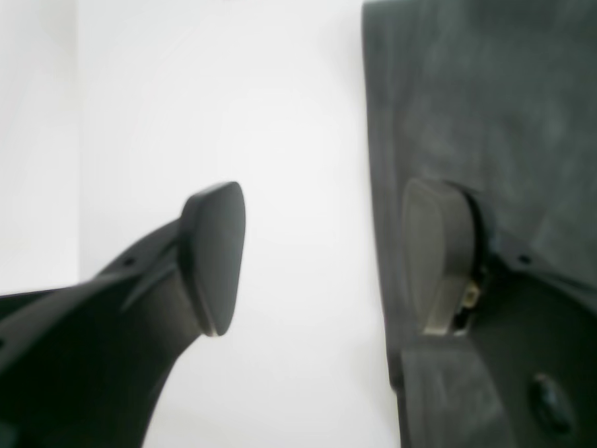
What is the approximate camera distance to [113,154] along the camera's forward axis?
34.3cm

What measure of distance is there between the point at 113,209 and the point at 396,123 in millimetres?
267

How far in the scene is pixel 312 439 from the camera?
0.247 meters

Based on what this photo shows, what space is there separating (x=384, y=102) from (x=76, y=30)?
327 mm

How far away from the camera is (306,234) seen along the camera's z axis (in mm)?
253

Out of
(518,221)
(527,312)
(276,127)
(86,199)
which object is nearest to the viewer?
(527,312)

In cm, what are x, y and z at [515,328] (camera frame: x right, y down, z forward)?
(4.5, 2.1, 7.0)

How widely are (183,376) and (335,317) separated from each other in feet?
0.487

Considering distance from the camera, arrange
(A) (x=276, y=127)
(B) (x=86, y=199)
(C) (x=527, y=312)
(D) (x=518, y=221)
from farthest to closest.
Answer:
(B) (x=86, y=199) > (A) (x=276, y=127) > (D) (x=518, y=221) > (C) (x=527, y=312)

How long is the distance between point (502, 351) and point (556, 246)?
13.9cm

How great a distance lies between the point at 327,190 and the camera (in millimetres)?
246

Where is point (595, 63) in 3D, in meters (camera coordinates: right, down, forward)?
(0.158, -0.086, 0.175)

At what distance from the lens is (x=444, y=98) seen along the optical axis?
20.7 centimetres

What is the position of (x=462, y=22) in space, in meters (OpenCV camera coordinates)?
(0.097, -0.119, 0.203)

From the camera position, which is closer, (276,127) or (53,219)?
(276,127)

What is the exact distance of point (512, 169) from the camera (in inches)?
7.48

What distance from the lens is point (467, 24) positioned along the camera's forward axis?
0.662 feet

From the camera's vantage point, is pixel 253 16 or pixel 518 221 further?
pixel 253 16

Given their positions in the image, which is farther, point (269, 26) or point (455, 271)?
point (269, 26)

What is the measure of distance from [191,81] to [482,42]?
0.217 meters

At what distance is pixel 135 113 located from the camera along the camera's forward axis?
1.077 ft

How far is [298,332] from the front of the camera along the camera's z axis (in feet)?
0.838

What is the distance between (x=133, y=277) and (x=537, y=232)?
7.59 inches
